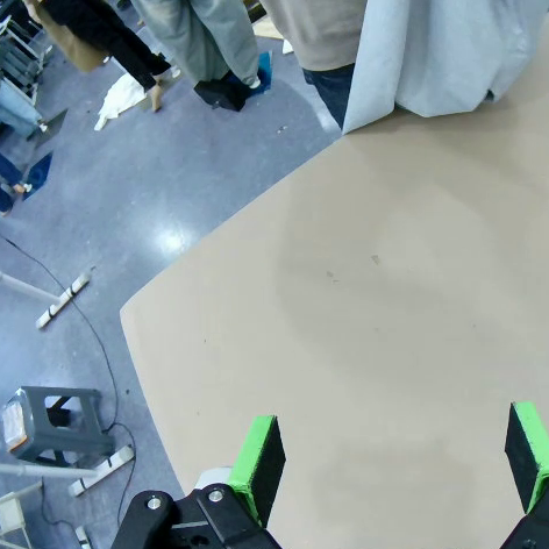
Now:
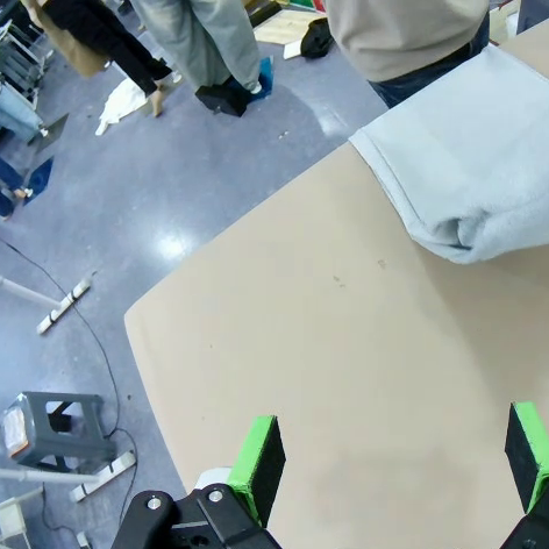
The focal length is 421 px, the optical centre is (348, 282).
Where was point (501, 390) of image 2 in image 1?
[499, 388]
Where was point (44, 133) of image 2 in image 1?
[43, 128]
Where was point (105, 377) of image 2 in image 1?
[103, 371]
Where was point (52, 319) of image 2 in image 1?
[51, 314]
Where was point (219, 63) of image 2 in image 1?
[217, 58]
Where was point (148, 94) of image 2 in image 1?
[147, 89]
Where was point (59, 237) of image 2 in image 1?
[58, 232]
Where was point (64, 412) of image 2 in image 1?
[63, 406]
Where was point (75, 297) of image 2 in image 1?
[73, 292]
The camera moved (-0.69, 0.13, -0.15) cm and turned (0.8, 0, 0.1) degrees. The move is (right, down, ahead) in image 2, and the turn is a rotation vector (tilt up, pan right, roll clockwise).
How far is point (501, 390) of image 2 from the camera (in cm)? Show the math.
Same point in image 1: (499, 388)
Lens distortion: too large to triangulate
Depth ≈ 41.1 cm
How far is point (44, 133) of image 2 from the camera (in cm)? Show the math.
Same point in image 1: (43, 128)
Lens distortion: too large to triangulate
Depth ≈ 264.6 cm
